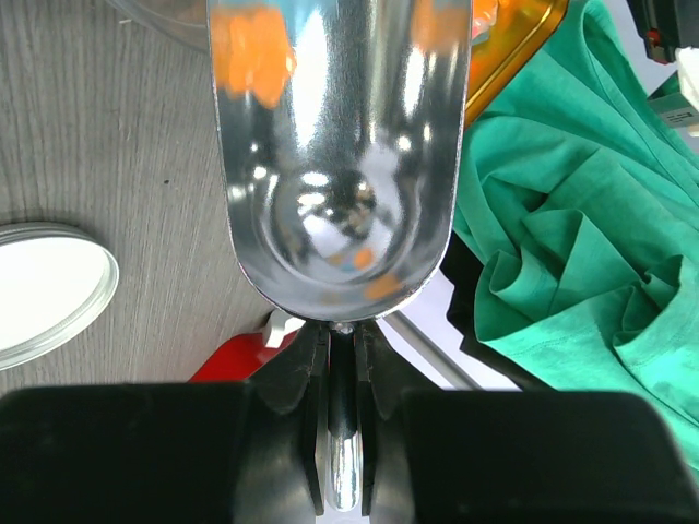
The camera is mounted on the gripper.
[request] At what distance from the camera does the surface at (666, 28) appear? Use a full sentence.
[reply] In camera coordinates, the surface at (666, 28) has a depth of 7.0 in.
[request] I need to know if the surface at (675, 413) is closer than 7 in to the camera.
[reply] nope
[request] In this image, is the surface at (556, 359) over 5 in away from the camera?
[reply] yep
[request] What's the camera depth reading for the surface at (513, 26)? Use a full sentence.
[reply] The camera is separated from the surface at (513, 26) by 11.3 in.
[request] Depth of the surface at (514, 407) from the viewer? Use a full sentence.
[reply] Looking through the camera, the surface at (514, 407) is about 1.3 in away.
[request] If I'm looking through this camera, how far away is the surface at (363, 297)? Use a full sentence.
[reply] From the look of it, the surface at (363, 297) is 4.6 in from the camera.
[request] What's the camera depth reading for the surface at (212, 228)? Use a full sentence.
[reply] From the look of it, the surface at (212, 228) is 10.6 in from the camera.
